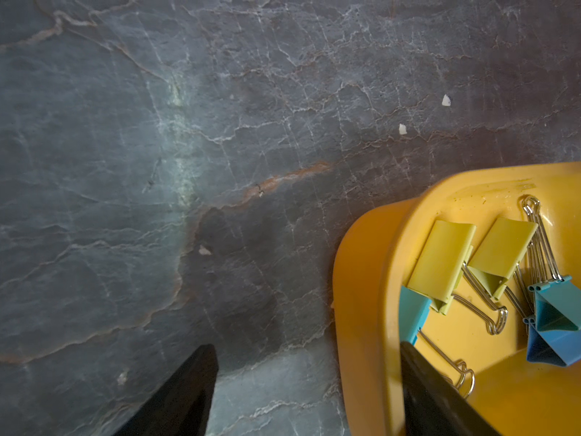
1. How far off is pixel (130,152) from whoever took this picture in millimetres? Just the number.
116
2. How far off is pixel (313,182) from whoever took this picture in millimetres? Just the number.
143
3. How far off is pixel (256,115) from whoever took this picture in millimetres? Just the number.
134
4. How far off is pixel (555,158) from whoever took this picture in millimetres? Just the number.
218
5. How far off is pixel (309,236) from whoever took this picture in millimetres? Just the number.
141
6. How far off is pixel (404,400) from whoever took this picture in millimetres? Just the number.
83
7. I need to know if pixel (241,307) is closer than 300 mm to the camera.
yes
